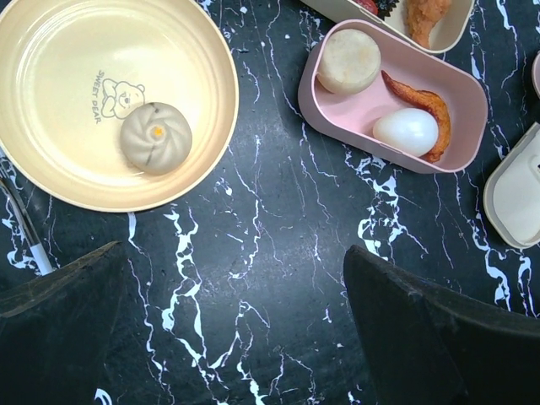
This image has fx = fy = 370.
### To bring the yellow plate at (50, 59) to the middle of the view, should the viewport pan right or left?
left

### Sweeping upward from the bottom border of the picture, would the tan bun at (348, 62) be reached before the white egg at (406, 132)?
no

